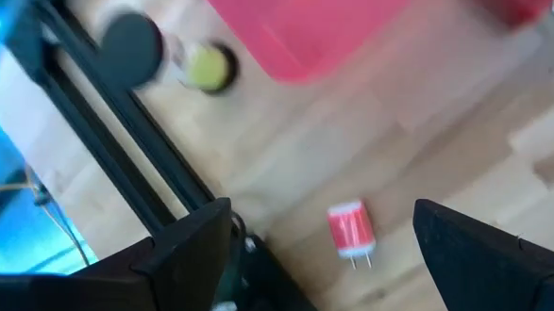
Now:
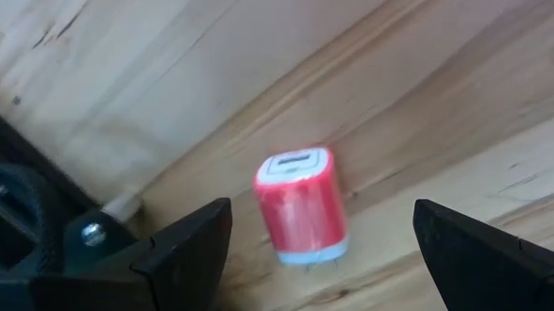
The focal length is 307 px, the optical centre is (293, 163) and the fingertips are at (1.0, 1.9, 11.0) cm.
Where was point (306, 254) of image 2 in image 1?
[353, 250]
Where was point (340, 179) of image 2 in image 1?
[369, 215]
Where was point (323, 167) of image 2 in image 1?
[358, 205]
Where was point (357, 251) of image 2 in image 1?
[386, 261]
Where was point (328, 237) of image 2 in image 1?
[363, 238]
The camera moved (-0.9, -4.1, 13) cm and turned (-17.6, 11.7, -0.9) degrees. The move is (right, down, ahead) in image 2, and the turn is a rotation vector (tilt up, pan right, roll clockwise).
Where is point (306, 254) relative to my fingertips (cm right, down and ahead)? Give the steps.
In image 1: (353, 250)
Lens distortion: small
Corrected for the turn = (353, 250) rotated by (17.6, -11.7, 0.9) degrees = (287, 153)
Shift in y = 153 - 254 = -101 px
Pixels from centre = 153 - 163 = -10 px
Depth = (focal length * move down - pixels from centre * move ahead) / shift = (307 * (-4.1) - (-10) * 13) / (-101) = (-1258.7 - (-130)) / (-101) = -1128.7 / (-101) = 11.2 cm
Right of the camera = (x - centre x) * depth / focal length = (306 - 293) * 11.2 / 307 = 0.5 cm
Down from the camera = (y - centre y) * depth / focal length = (254 - 163) * 11.2 / 307 = 3.3 cm
Offset = (right, down, depth) - fingertips = (0.5, 3.3, 11.2) - (1.0, 1.9, 11.0) = (-0.5, 1.4, 0.2) cm
Is that point where the fingertips would close? maybe
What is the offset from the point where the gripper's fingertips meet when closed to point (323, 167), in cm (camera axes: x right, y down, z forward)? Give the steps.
In image 1: (358, 205)
Lens distortion: small
Corrected for the turn = (358, 205) rotated by (17.6, -11.7, 0.9) degrees = (294, 110)
Shift in y = 110 - 167 = -57 px
Pixels from centre = 110 - 163 = -53 px
Depth = (focal length * move down - pixels from centre * move ahead) / shift = (307 * (-4.1) - (-53) * 13) / (-57) = (-1258.7 - (-689)) / (-57) = -569.7 / (-57) = 10.0 cm
Right of the camera = (x - centre x) * depth / focal length = (323 - 293) * 10.0 / 307 = 1.0 cm
Down from the camera = (y - centre y) * depth / focal length = (167 - 163) * 10.0 / 307 = 0.1 cm
Offset = (right, down, depth) - fingertips = (1.0, 0.1, 10.0) - (1.0, 1.9, 11.0) = (0.0, -1.8, -1.0) cm
Is that point where the fingertips would close? no
